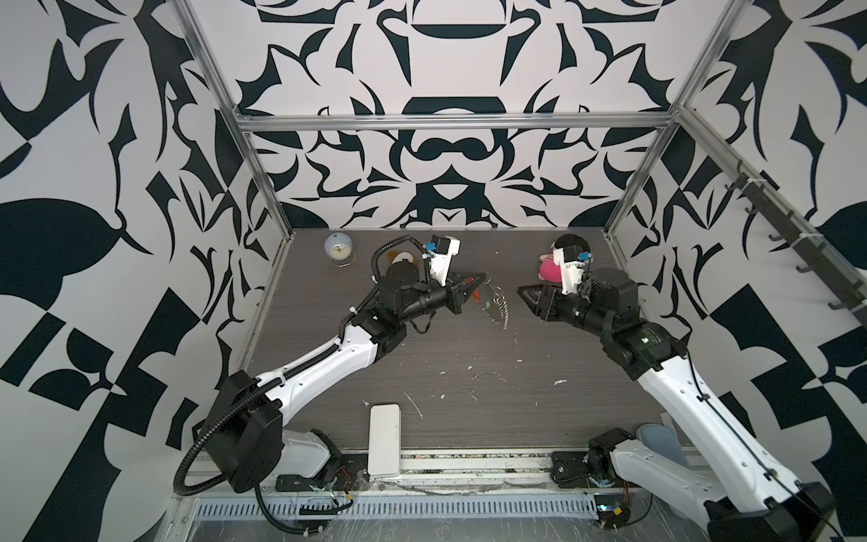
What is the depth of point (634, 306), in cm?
53.9
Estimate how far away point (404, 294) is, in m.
0.578
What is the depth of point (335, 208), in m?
1.208
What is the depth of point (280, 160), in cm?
106.4
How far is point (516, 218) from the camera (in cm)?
125.8
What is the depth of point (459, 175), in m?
1.125
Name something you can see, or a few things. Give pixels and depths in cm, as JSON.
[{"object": "white rectangular box", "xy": [384, 419], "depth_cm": 78.1}]
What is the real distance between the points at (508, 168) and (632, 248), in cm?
51.0
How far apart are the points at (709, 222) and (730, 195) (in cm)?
8.1
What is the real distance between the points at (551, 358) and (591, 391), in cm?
12.2
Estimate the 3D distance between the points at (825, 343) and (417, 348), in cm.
82.0
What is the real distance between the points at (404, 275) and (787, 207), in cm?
73.4
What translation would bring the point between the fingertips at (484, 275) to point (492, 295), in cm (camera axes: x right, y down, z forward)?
1.9, 4.3, 0.9
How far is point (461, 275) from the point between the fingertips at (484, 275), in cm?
7.0
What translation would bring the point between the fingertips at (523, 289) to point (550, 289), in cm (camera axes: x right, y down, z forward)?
2.4, -0.8, -10.1
